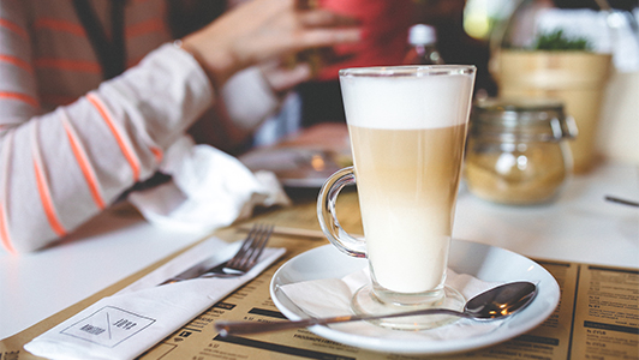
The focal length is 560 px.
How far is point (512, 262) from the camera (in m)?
0.326
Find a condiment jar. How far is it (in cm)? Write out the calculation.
Position in the image: (518, 150)
Edges: (473, 193), (562, 106)
Apparent size = √((562 - 473)² + (193 - 106)²) = 124 px
Physical size ≈ 11.3 cm
Distance = focal length × physical size / apparent size = 560 × 11.3 / 124 = 51.0 cm
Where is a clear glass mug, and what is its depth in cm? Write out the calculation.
Position in the image: (401, 183)
Edges: (396, 327), (408, 67)
Apparent size = √((408 - 396)² + (327 - 67)²) = 260 px
Physical size ≈ 13.8 cm
Distance = focal length × physical size / apparent size = 560 × 13.8 / 260 = 29.7 cm
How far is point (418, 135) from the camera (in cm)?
28.7
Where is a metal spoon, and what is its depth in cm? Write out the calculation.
Position in the image: (472, 310)
Edges: (215, 329), (532, 298)
Apparent size = √((532 - 215)² + (329 - 298)²) = 319 px
Physical size ≈ 15.9 cm
Distance = focal length × physical size / apparent size = 560 × 15.9 / 319 = 27.9 cm
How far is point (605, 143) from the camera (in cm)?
72.7
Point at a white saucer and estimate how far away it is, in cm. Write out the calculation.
Position in the image: (458, 262)
Edges: (270, 293), (559, 295)
Apparent size = √((559 - 270)² + (295 - 293)²) = 289 px
Physical size ≈ 16.5 cm
Distance = focal length × physical size / apparent size = 560 × 16.5 / 289 = 32.0 cm
